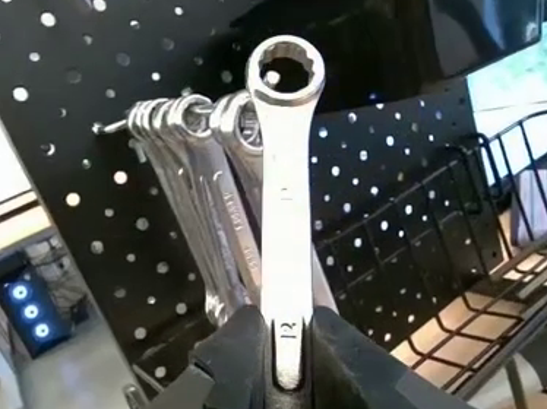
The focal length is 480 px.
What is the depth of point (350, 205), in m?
0.315
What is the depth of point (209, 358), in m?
0.078
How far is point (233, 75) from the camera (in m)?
0.261
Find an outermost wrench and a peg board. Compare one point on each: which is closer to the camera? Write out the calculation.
Outermost wrench: pixel (283, 107), depth ≈ 10.8 cm
Peg board: pixel (78, 47), depth ≈ 21.9 cm
Comparison: 10.8 < 21.9
Answer: outermost wrench
